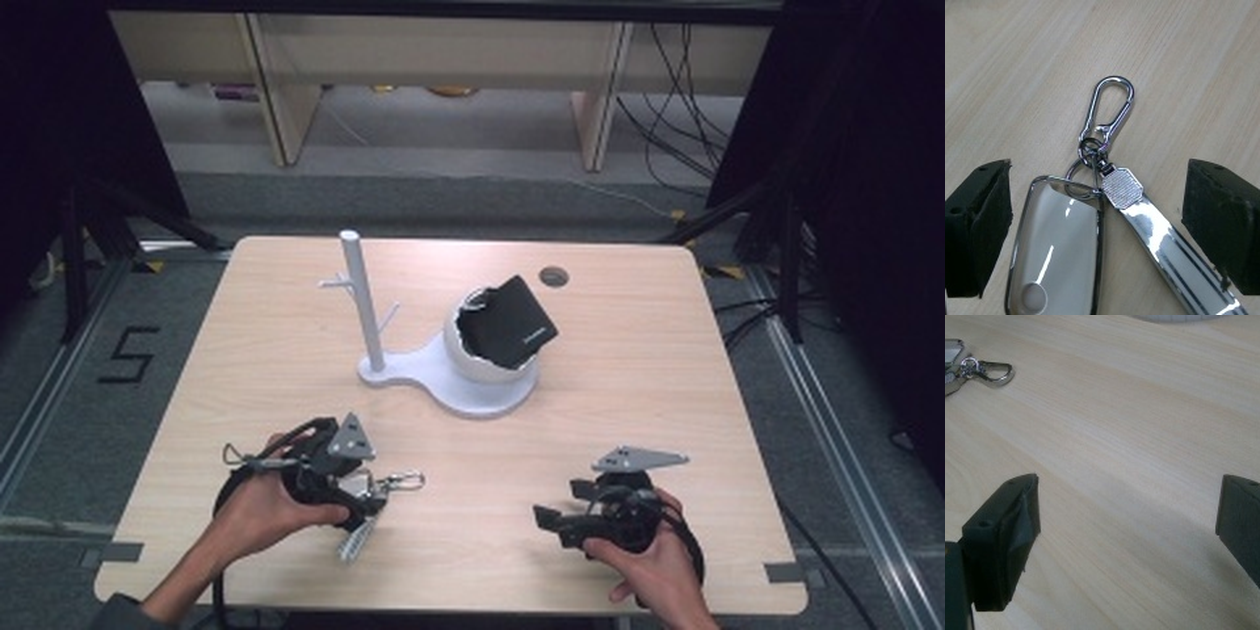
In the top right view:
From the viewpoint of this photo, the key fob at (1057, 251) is 12.9 centimeters away.
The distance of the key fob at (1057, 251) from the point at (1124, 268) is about 3.4 centimeters.
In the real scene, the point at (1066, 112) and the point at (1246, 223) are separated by 10.9 centimeters, point to point.
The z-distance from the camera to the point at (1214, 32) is 16.9 centimeters.
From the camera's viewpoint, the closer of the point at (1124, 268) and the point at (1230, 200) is the point at (1230, 200).
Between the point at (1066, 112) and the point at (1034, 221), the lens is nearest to the point at (1034, 221).
